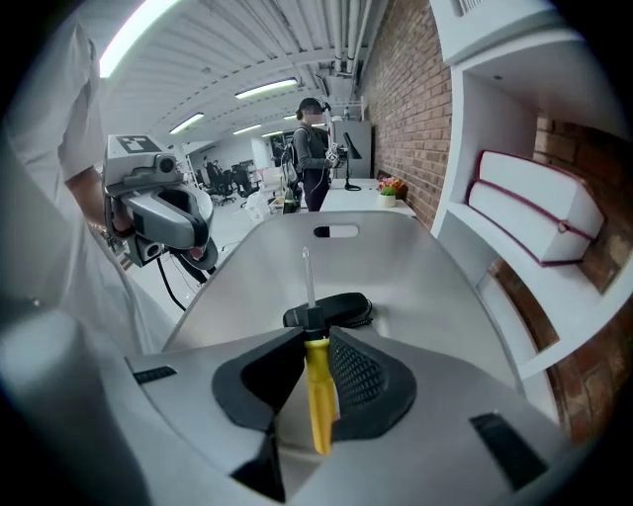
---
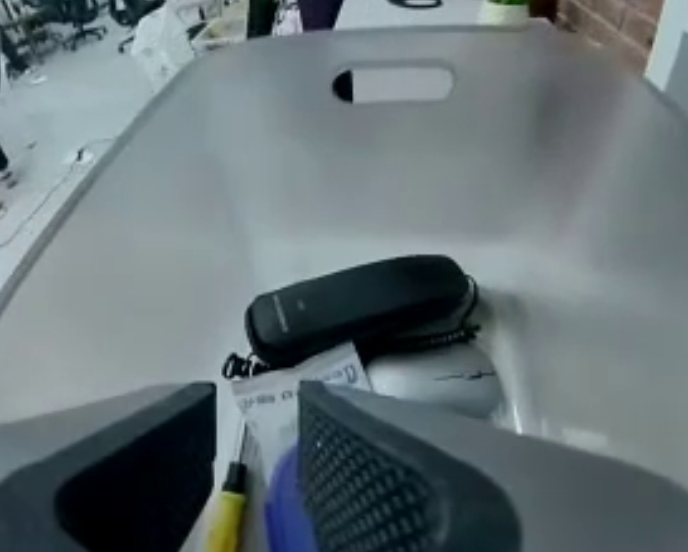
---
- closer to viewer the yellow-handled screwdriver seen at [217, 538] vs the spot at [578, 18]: The yellow-handled screwdriver seen at [217, 538]
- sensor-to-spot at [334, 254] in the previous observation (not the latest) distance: 295 mm
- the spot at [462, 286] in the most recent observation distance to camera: 332 mm
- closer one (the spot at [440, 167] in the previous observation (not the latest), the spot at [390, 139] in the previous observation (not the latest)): The spot at [440, 167] in the previous observation (not the latest)
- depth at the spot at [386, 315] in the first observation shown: 310 mm
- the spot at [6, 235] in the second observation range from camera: 1519 mm
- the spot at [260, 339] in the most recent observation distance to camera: 286 mm
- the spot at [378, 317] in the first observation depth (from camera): 316 mm
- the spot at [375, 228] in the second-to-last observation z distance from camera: 251 mm
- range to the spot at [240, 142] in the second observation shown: 250 mm
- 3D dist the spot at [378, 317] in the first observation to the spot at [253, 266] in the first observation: 286 mm
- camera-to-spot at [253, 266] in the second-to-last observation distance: 218 mm
